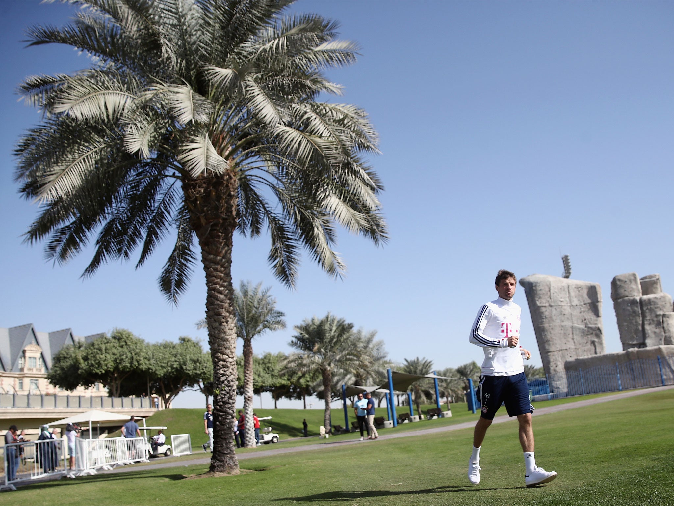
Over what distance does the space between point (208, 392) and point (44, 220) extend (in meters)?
54.4

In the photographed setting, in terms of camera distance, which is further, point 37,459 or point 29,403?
point 29,403

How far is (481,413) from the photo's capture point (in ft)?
17.2

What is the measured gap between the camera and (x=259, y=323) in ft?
108

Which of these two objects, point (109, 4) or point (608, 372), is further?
point (608, 372)

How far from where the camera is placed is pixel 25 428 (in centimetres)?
4400

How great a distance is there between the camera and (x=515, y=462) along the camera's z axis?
6977mm

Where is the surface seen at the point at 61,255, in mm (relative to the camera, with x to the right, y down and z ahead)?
(-6880, 62, 14141)

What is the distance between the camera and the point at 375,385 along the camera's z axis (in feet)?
160

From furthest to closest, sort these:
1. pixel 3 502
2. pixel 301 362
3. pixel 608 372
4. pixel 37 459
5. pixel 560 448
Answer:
1. pixel 301 362
2. pixel 608 372
3. pixel 37 459
4. pixel 3 502
5. pixel 560 448

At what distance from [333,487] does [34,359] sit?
7439 cm

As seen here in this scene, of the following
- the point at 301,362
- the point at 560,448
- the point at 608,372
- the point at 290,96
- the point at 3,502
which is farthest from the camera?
the point at 301,362

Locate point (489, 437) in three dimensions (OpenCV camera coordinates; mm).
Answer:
(3128, 3790, 11617)

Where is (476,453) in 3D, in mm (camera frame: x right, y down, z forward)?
(1331, 1909, 5410)

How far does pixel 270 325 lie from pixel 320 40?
74.9ft

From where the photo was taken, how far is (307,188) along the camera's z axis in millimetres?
13047

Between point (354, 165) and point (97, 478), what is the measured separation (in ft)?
32.0

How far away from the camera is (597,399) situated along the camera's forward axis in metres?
23.8

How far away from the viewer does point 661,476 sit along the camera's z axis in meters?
4.39

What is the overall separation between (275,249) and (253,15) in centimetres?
617

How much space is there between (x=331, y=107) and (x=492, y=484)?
30.6ft

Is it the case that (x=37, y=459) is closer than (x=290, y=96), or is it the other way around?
(x=290, y=96)

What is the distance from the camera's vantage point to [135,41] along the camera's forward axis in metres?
11.9
